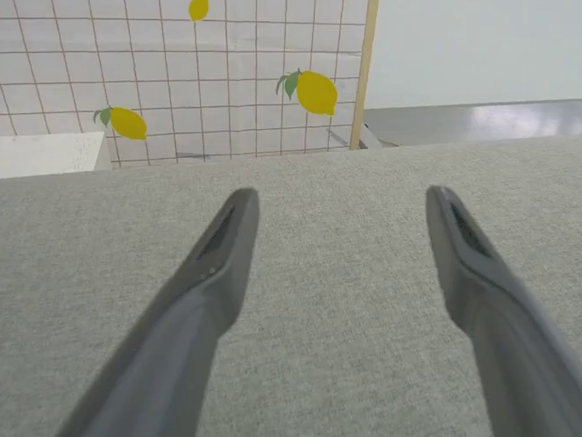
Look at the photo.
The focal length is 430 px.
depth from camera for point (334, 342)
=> 17.4cm
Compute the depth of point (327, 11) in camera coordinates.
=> 70.8cm
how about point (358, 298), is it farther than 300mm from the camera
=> no
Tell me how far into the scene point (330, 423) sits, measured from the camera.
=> 14.9cm
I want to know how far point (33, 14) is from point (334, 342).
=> 69.4cm
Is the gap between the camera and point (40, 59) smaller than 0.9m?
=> yes
